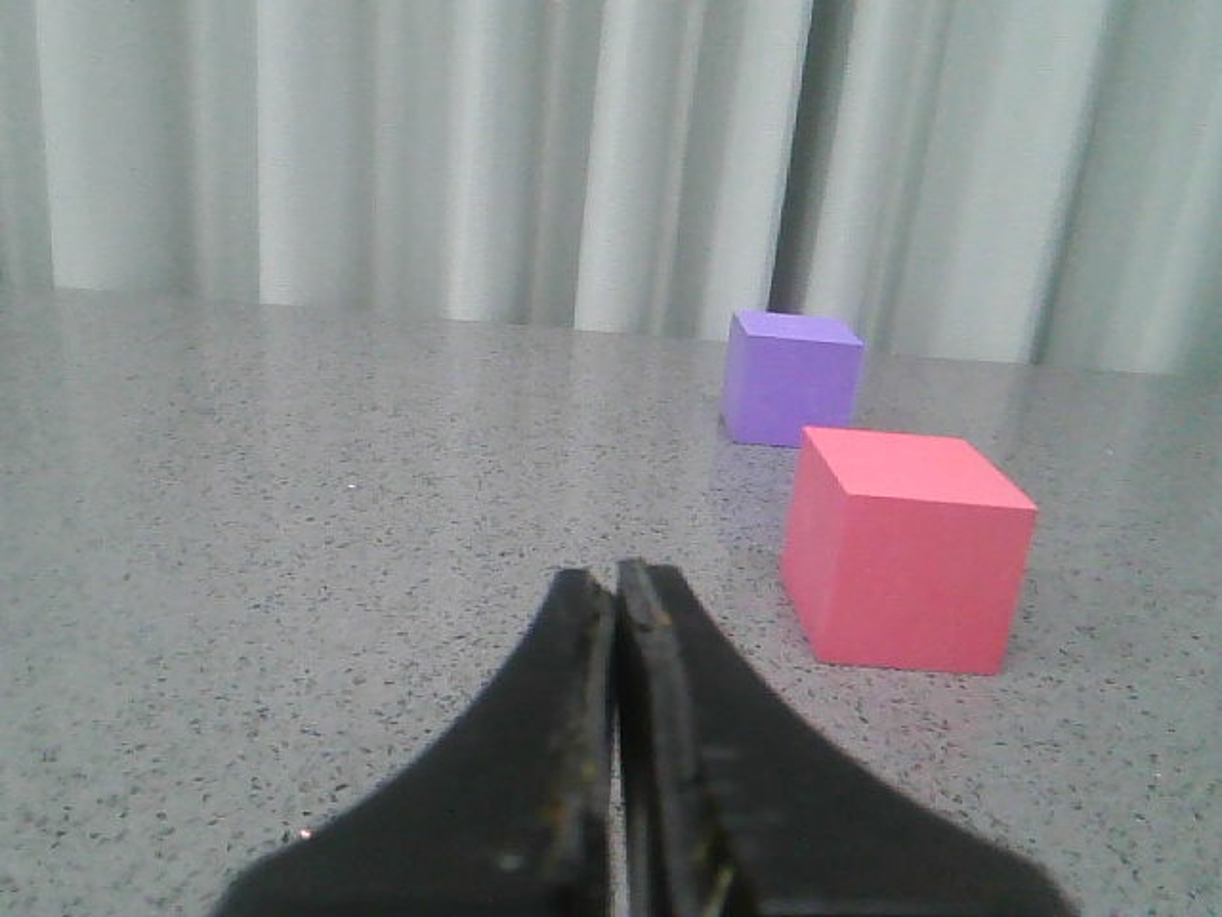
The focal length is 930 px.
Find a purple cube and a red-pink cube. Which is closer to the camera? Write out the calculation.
Purple cube: at (791, 363), depth ≈ 48.3 cm
Red-pink cube: at (909, 533), depth ≈ 29.0 cm
Depths: 29.0 < 48.3
Closer to the camera: red-pink cube
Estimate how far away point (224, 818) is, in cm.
22.1
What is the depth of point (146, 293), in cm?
69.6
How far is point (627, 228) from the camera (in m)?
0.70
